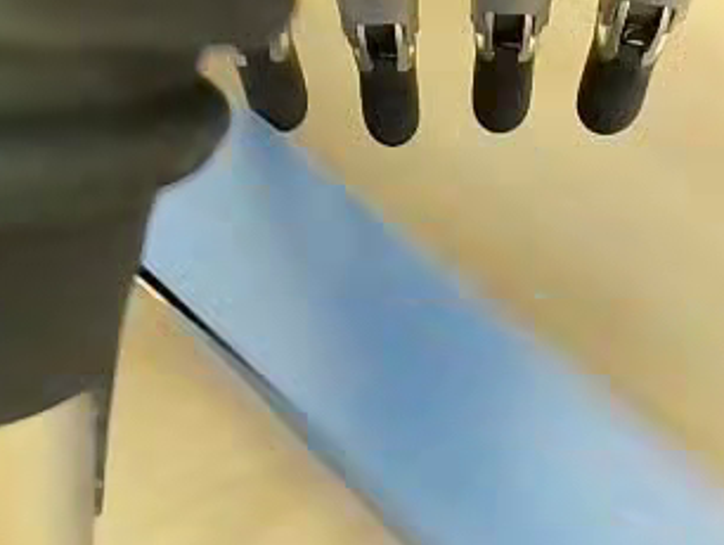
Is point [138, 174] or point [457, 541] the nearer one?
Depth-wise, of point [138, 174] and point [457, 541], the nearer is point [138, 174].
Is point [102, 285] or point [668, 496] the nearer one?
Depth-wise, of point [102, 285] and point [668, 496], the nearer is point [102, 285].
Is point [76, 425] or point [445, 541] the nearer one?
Depth-wise, of point [76, 425] and point [445, 541], the nearer is point [76, 425].
Estimate how far from the lens point [630, 515] is.
From where the picture was taken, point [630, 515] is about 14.3 cm away.
